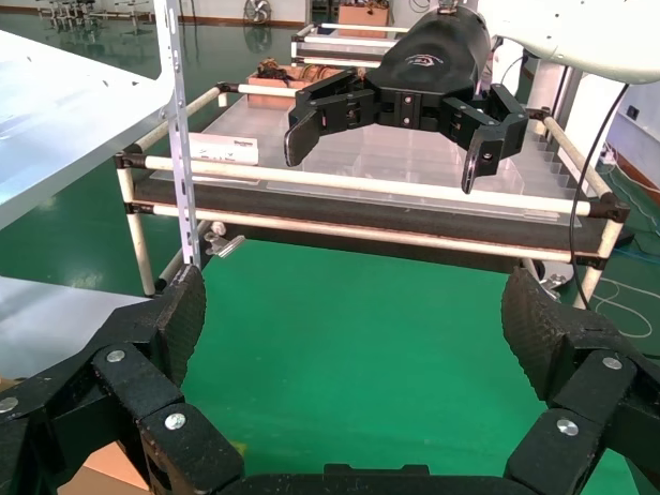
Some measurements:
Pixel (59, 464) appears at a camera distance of 3.9 inches.
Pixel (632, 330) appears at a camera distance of 70.4 inches.
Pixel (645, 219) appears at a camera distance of 99.6 inches.
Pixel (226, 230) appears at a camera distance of 43.0 inches.
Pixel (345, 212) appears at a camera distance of 39.6 inches.
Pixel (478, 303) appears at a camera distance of 28.6 inches.
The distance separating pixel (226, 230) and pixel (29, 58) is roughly 21.1 inches.
